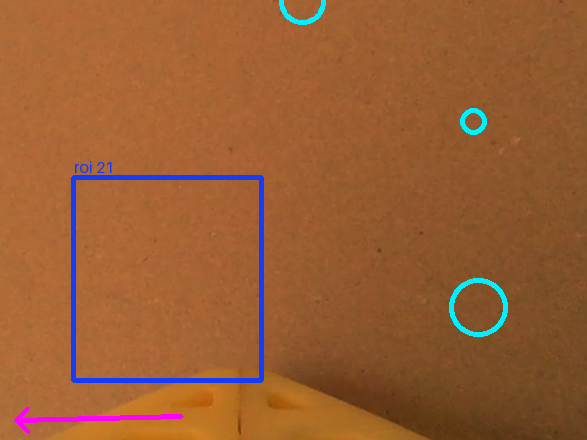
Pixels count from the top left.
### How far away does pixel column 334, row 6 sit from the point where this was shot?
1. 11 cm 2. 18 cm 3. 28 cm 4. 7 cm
1

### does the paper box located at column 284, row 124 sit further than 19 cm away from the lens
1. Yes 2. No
2

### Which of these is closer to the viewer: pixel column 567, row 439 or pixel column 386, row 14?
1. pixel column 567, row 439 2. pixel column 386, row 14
1

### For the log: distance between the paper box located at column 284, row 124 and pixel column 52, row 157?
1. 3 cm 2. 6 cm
2

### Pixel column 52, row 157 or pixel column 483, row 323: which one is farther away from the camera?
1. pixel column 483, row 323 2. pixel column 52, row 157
2

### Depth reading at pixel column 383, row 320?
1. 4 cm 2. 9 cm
2

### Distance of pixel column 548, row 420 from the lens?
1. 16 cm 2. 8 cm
2

